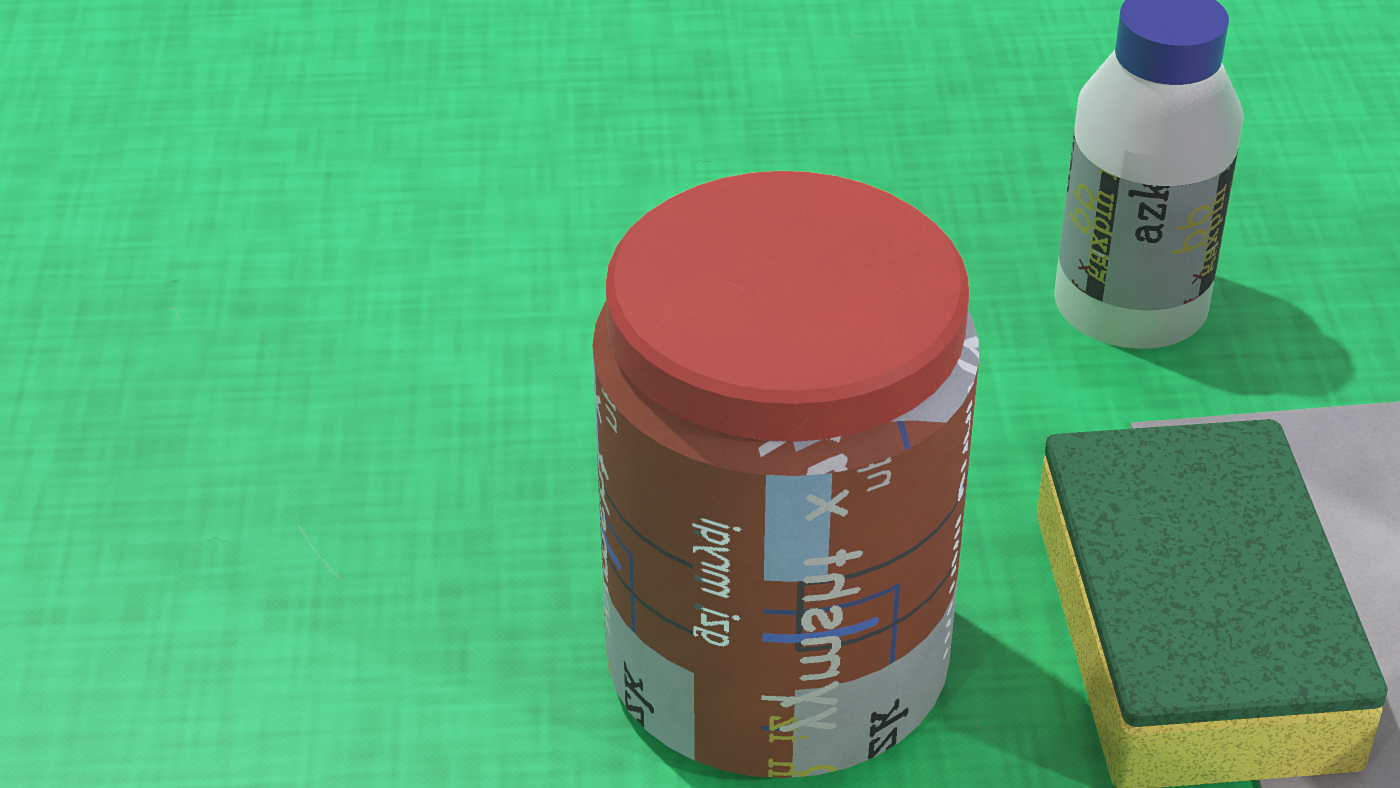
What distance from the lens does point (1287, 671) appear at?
0.582 m

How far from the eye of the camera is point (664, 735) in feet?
1.959

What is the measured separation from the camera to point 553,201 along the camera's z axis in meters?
0.775

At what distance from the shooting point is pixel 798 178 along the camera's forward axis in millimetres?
569

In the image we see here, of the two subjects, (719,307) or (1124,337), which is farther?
(1124,337)

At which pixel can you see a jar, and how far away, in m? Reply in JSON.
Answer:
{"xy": [782, 469], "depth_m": 0.522}

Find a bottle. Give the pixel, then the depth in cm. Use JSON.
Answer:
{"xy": [1150, 178], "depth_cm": 67.8}

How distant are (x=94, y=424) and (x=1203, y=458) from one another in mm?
315

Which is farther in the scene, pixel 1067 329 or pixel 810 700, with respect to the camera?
pixel 1067 329

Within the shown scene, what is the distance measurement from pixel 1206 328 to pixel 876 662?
208 mm

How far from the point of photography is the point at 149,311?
0.734 metres

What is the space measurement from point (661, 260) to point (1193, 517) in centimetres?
16.8

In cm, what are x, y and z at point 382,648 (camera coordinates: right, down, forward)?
(-8.3, 6.7, 63.2)

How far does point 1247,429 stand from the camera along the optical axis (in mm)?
646

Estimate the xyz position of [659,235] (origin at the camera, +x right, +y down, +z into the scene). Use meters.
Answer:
(-0.009, -0.036, 0.553)

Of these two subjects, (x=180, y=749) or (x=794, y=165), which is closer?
(x=180, y=749)

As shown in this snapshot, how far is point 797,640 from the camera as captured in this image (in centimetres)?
55.8

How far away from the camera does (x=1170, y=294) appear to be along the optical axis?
0.707 metres

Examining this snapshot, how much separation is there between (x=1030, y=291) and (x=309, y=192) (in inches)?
9.22
